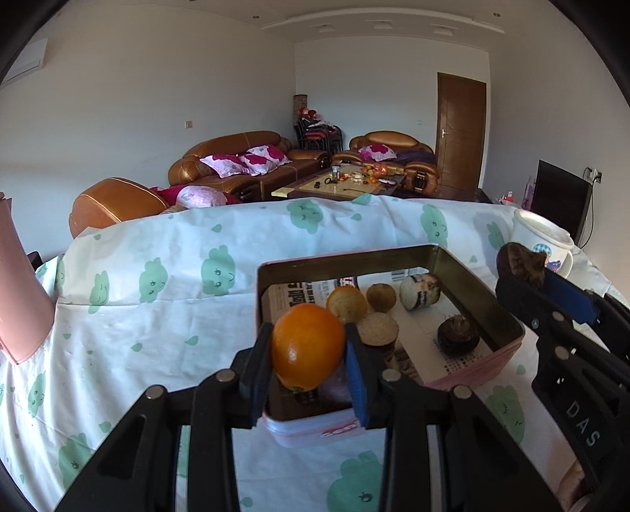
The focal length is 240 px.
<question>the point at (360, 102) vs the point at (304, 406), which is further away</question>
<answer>The point at (360, 102).</answer>
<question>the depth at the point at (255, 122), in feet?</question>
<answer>10.2ft.</answer>
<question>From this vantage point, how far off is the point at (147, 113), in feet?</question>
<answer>5.4ft.</answer>
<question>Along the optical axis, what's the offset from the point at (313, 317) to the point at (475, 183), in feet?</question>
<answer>10.7ft.</answer>
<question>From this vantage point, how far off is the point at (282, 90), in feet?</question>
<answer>11.1ft.</answer>
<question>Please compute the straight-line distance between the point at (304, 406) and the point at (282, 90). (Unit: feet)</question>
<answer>15.2ft.</answer>
